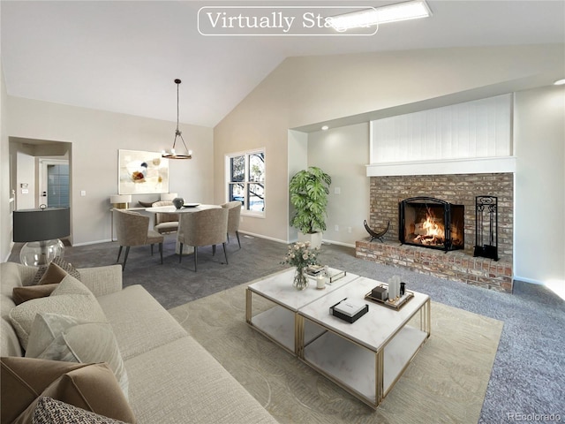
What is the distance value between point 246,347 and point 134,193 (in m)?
5.34

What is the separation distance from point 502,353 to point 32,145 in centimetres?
975

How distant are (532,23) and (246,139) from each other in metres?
5.02

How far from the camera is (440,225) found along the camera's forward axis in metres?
4.00

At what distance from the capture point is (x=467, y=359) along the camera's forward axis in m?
1.85

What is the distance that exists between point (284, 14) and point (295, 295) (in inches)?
140

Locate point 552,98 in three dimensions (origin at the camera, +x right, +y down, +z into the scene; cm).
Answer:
(316, -133, 311)

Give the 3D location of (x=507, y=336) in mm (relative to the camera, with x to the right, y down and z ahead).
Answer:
(1795, 998, 2123)

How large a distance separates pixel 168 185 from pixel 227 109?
2.41 metres

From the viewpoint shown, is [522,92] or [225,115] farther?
[225,115]

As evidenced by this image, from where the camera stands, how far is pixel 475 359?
6.11 feet

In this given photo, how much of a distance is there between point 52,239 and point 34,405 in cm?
205

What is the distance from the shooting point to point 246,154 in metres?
6.49

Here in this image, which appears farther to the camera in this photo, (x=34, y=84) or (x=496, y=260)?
(x=34, y=84)

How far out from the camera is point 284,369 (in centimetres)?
177

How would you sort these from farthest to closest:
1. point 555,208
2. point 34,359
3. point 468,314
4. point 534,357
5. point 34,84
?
point 34,84 → point 555,208 → point 468,314 → point 534,357 → point 34,359

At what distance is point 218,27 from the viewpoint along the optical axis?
13.9ft

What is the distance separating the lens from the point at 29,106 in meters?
4.78

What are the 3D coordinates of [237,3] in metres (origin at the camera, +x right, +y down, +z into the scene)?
(-0.59, -2.69, 3.44)

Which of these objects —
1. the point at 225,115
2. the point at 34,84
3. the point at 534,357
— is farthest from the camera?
the point at 225,115

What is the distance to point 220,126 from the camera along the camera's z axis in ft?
23.5

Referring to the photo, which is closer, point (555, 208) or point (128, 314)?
point (128, 314)

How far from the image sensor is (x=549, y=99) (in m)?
3.12
